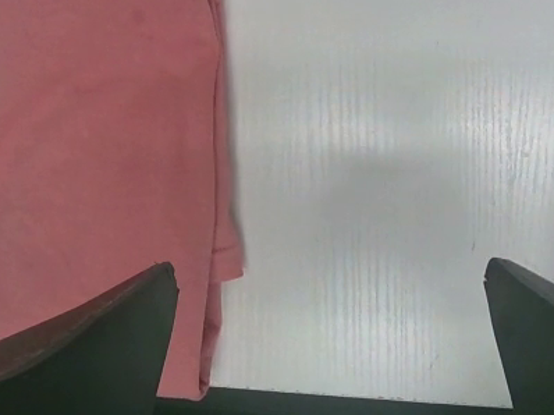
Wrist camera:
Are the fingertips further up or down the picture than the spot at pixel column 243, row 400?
Up
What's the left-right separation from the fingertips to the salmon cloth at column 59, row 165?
Left 0.159 metres
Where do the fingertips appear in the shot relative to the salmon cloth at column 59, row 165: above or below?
Below
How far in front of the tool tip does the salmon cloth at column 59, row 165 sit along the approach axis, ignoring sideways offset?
0.131 metres
